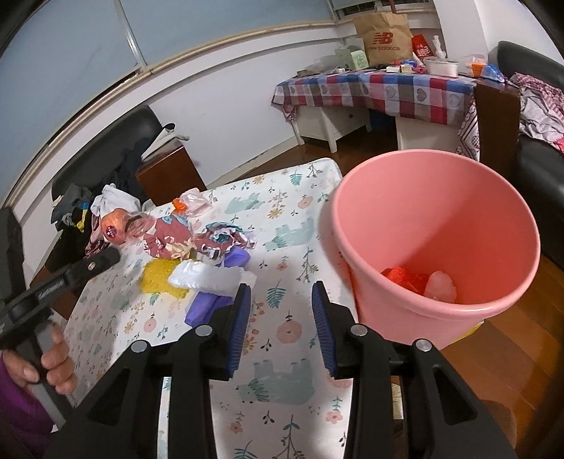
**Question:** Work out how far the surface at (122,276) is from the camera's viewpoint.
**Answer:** ~315 mm

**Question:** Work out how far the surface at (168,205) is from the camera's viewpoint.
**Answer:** ~413 mm

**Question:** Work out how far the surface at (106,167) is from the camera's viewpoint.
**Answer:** ~857 mm

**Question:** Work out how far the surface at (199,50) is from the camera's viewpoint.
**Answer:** ~932 mm

